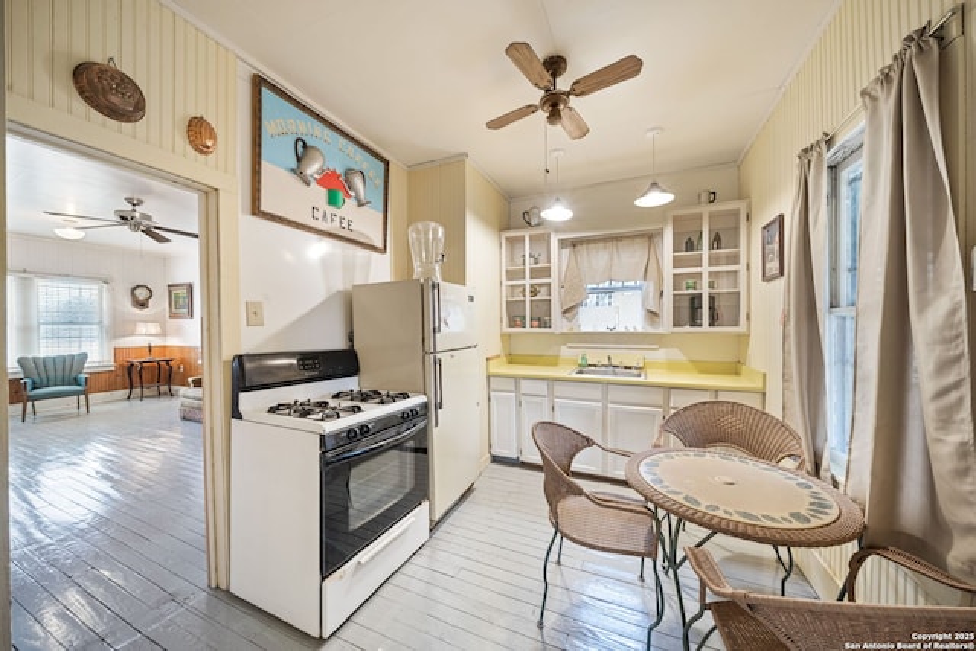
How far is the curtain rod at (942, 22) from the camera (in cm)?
103.1
